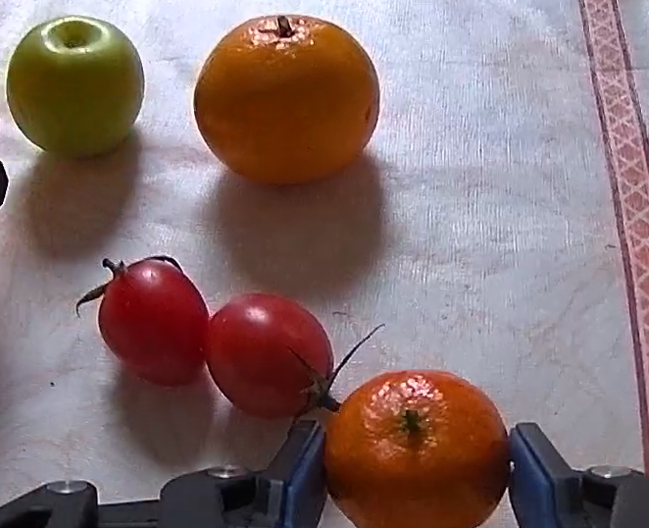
greater camera distance (the surface at [109, 10], the small mandarin located at [418, 455]):
The surface at [109, 10].
est. distance the small mandarin located at [418, 455] to the surface at [190, 162]:
167mm.
the surface at [377, 407] to the surface at [230, 134] dist:
123mm.
the surface at [419, 239] distance from lens:
229mm.
camera-to-surface at [190, 162] distance:
261mm.
distance the surface at [39, 339] to the surface at [458, 482]:
147mm.
the surface at [39, 339] camera depth:
216mm.
farther from lens, the surface at [458, 482] or the surface at [230, 134]:
The surface at [230, 134].
